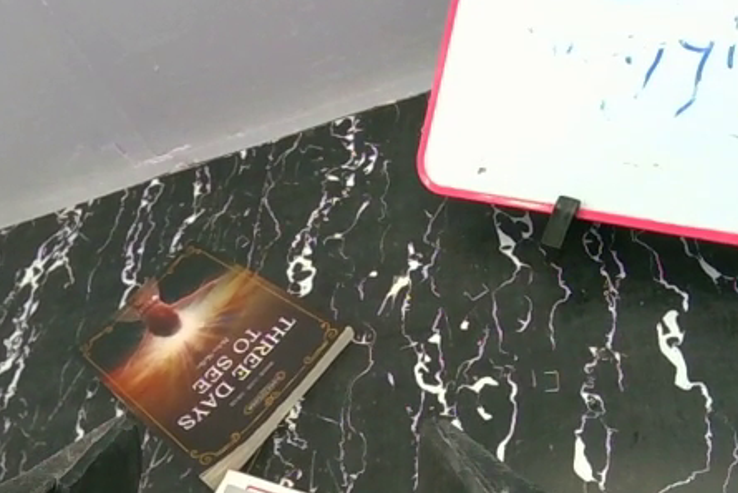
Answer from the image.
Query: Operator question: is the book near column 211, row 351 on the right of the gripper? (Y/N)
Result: N
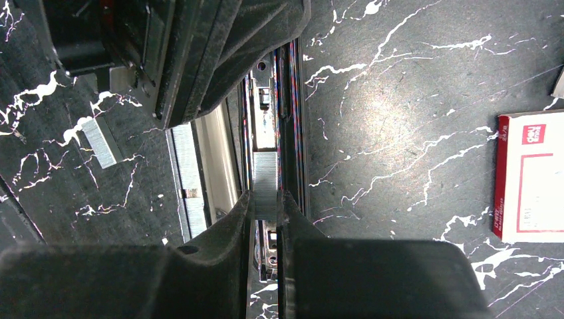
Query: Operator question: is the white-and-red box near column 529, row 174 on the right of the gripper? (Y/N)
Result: Y
